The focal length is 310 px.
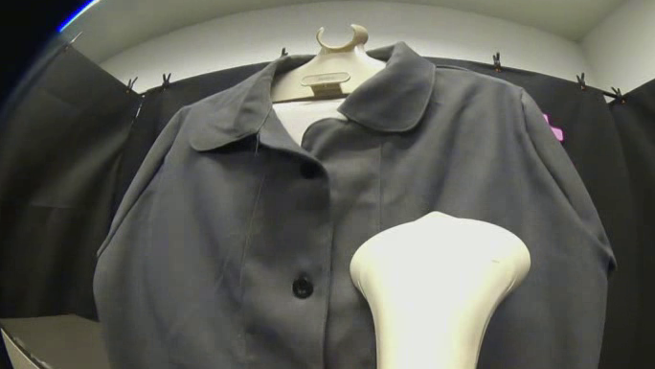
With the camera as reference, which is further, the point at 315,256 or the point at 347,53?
the point at 347,53

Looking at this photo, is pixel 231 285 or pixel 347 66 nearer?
pixel 231 285

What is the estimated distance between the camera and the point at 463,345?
0.323ft

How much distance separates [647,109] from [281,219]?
4.616 feet

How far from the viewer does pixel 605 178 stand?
77.6cm

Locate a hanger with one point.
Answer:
(328, 66)

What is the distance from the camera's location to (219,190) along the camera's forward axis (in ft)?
0.848

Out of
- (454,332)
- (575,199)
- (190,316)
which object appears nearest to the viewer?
(454,332)

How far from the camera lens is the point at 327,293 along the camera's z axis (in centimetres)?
19.9

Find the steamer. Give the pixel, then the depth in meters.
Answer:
(433, 335), 0.103 meters

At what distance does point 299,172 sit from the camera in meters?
0.238

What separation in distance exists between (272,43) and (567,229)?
6.644ft

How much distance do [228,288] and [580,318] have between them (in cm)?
25.0

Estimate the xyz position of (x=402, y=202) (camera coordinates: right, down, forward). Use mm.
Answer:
(54, 15, 223)

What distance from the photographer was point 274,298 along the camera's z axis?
0.667 feet

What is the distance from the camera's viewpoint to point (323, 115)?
0.925 feet

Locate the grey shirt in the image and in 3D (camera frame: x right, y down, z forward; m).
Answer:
(251, 267), at (-0.058, 0.066, 0.220)

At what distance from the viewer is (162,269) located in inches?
9.58

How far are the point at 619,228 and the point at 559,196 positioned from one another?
37.15 inches

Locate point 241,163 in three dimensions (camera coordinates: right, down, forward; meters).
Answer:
(-0.074, -0.023, 0.263)
